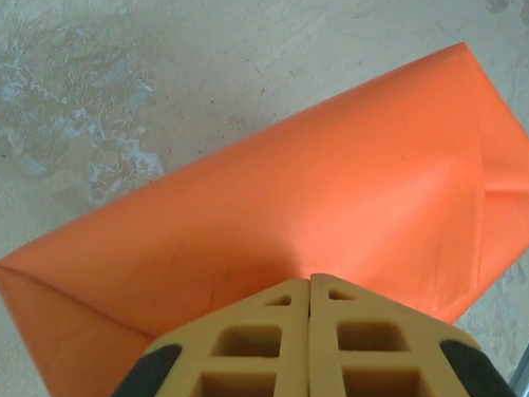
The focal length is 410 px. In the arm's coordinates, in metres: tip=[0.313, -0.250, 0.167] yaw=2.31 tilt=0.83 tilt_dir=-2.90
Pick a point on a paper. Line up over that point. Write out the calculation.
Paper: pixel (340, 200)
Spot straight below the gripper: (179, 267)
Offset right in the image ≈ 0.007 m
Offset up in the image ≈ 0.022 m
Image right, in the arm's axes = (cos(yaw), sin(yaw)) = (cos(2.31), sin(2.31)) = (-0.674, 0.739)
Image up, in the arm's axes = (-sin(yaw), cos(yaw)) = (-0.739, -0.674)
Move = offset right × image right + offset up × image up = 0.007 × (-0.674, 0.739) + 0.022 × (-0.739, -0.674) = (-0.021, -0.010) m
Target = tip + move = (0.313, -0.250) + (-0.021, -0.010) = (0.292, -0.260) m
Length of the move = √((-0.021)² + (-0.010)²) = 0.023 m
Lined up to begin with (within 0.02 m)? 0.023 ≥ 0.02, so no
